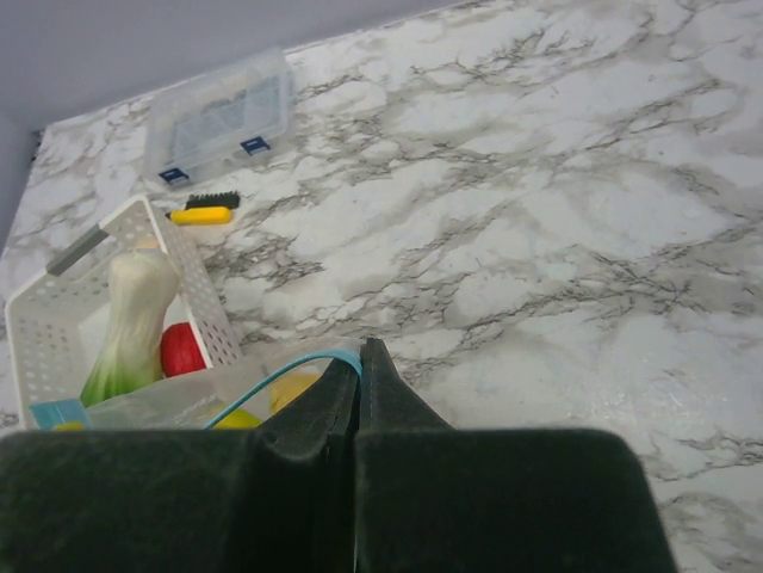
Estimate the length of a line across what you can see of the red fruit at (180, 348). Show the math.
Actual size ≈ 3.5 cm
Opposite edges: (161, 355), (196, 343)
Apparent size = sqrt((196 - 161)^2 + (355 - 343)^2) = 37 px
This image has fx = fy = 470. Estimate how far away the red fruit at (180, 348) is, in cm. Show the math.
Distance from the camera = focal length * actual size / apparent size = 470 * 3.5 / 37 = 44.5 cm
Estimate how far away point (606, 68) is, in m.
0.461
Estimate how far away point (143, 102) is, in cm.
70.9
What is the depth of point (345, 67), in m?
0.587
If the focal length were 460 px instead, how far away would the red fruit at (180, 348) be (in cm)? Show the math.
Distance from the camera = focal length * actual size / apparent size = 460 * 3.5 / 37 = 43.5 cm
